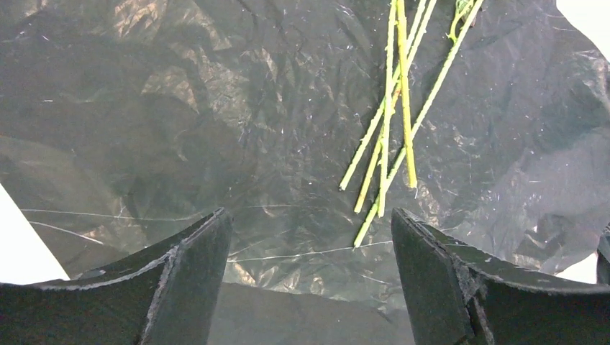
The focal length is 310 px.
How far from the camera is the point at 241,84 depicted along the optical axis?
23.0 centimetres

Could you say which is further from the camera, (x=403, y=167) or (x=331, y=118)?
(x=403, y=167)

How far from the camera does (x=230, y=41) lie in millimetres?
229

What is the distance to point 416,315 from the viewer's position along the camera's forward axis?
0.371 feet

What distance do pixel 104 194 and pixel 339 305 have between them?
186mm

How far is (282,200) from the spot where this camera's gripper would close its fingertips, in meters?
0.089

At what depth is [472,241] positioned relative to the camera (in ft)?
0.990

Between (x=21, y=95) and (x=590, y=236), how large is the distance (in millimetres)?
534

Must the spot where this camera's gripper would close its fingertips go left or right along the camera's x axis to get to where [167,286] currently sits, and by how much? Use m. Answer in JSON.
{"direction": "left", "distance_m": 0.038}

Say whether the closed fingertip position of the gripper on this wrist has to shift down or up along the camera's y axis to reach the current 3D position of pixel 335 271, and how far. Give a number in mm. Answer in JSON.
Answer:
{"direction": "down", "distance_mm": 59}

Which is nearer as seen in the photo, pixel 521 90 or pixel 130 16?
pixel 130 16

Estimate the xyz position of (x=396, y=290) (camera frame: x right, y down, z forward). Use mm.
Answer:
(74, 101, 266)

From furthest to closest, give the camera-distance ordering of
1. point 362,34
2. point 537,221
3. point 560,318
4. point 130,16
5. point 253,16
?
point 537,221 > point 362,34 > point 253,16 > point 130,16 > point 560,318

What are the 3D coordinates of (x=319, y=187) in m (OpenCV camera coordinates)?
(0.007, 0.012, 0.247)

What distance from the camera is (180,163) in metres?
0.211

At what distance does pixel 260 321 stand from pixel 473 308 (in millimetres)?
184

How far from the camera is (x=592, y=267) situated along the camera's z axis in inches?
14.66

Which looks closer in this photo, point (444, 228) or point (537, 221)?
point (444, 228)

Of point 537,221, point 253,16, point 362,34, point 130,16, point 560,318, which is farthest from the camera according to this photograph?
point 537,221

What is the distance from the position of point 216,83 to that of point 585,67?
0.436 m

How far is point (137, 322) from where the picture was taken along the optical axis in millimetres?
68

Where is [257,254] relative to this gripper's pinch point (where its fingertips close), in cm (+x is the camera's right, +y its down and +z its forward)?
(-3.9, 4.1, 7.7)

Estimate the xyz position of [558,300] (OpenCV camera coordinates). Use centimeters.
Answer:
(3.9, 2.0, 4.8)

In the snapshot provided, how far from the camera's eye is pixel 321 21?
0.259 metres

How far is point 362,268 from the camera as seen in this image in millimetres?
256

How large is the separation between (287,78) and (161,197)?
127mm

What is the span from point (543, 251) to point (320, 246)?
0.865 ft
